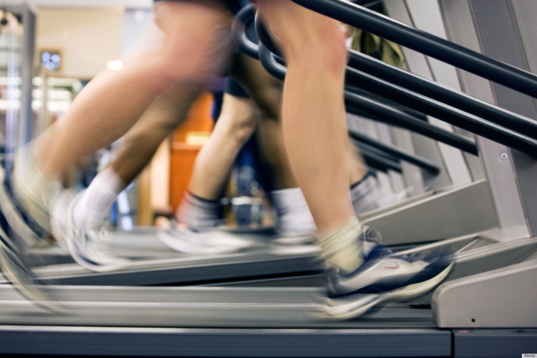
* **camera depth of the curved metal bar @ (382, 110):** 8 ft
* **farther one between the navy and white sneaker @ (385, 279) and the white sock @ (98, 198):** the white sock
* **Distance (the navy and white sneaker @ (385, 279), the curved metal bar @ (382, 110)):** 3 ft
